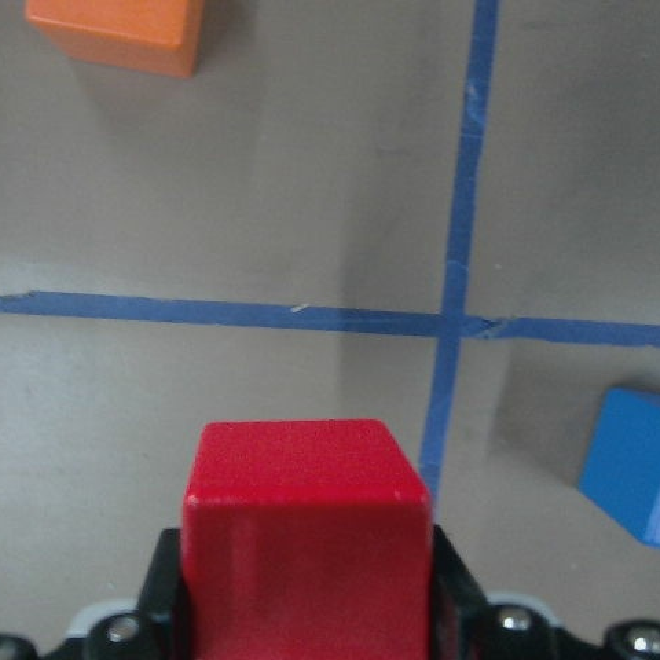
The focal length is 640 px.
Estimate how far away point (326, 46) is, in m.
0.25
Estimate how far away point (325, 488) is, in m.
0.12
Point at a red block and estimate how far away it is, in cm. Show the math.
Pixel: (308, 525)
Opposite edges: (182, 540), (431, 540)
Size in pixels = 431 - 182 = 249 px
Actual size ≈ 4.8 cm
Distance = focal length · actual size / size in pixels = 640 · 4.8 / 249 = 12.3 cm
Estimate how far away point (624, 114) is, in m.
0.25
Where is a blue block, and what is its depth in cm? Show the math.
Pixel: (635, 477)
Opposite edges: (633, 391), (633, 535)
Size in pixels = 535 - 391 = 144 px
Actual size ≈ 5.7 cm
Distance = focal length · actual size / size in pixels = 640 · 5.7 / 144 = 25.3 cm
